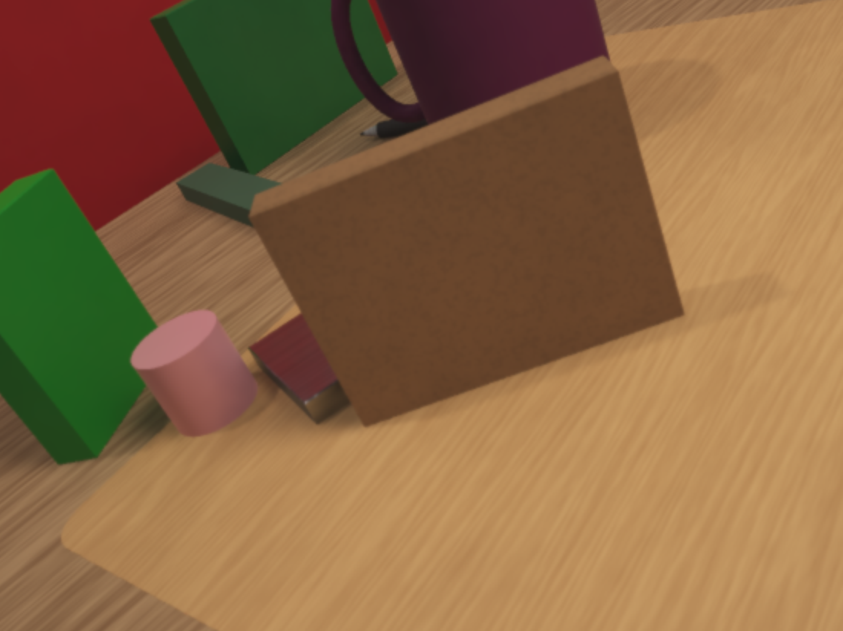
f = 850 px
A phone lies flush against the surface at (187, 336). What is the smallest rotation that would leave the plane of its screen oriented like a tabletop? roughly 0°
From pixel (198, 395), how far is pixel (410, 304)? roughly 100 millimeters
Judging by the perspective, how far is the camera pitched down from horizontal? roughly 30°
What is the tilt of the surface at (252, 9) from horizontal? roughly 90°
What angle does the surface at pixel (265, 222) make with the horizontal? roughly 90°
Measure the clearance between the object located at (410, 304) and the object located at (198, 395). roughly 54 millimeters
